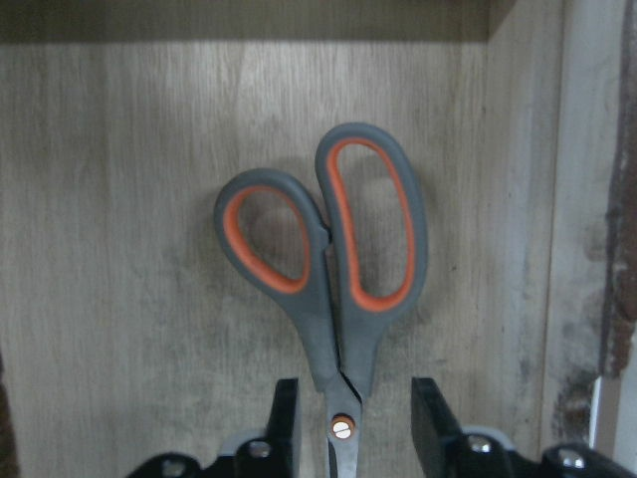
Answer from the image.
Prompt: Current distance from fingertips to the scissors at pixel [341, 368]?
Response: 4 cm

